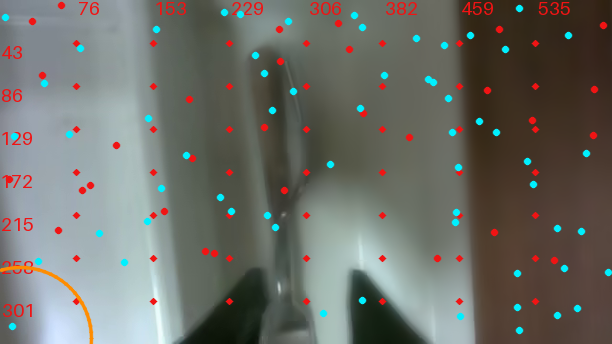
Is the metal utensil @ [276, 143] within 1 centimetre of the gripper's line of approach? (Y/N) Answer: N.
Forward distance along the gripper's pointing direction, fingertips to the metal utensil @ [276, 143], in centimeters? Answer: 7.4 centimetres.
